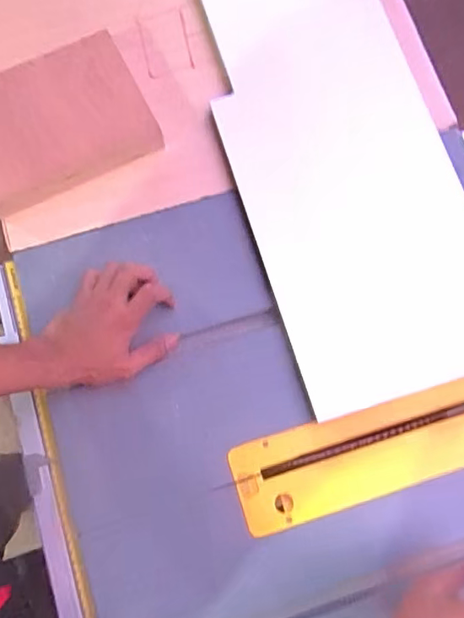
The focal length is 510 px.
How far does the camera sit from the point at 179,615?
51.8 centimetres

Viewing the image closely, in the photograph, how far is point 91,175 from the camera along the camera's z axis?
0.619m

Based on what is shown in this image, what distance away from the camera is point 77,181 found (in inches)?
24.28

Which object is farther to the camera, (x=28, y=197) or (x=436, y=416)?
(x=28, y=197)

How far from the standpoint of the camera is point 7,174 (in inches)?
23.75

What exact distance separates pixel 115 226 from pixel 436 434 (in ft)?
1.438

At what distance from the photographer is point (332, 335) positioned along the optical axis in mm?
573

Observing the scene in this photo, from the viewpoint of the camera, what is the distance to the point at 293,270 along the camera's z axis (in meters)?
0.593

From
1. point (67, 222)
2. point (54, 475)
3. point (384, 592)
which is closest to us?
point (384, 592)

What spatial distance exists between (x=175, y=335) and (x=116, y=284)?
8.5cm

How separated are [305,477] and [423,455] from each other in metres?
0.131

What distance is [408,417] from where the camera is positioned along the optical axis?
0.539 m

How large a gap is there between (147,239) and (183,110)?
16.8 cm

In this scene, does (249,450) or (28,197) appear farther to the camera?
(28,197)

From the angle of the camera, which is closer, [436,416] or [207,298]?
[436,416]

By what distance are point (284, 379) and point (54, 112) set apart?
40.4 centimetres

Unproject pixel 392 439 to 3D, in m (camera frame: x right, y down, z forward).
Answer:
(0.176, 0.144, 0.549)

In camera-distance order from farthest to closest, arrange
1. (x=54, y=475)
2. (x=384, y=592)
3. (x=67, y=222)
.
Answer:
(x=67, y=222), (x=54, y=475), (x=384, y=592)

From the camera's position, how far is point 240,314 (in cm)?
59.3

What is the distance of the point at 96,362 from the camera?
53.8cm

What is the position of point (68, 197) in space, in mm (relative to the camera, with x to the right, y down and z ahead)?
(-191, -130, 617)

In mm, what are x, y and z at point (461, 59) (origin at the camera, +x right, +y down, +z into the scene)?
(734, -796, 1644)

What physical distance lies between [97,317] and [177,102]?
0.290 metres
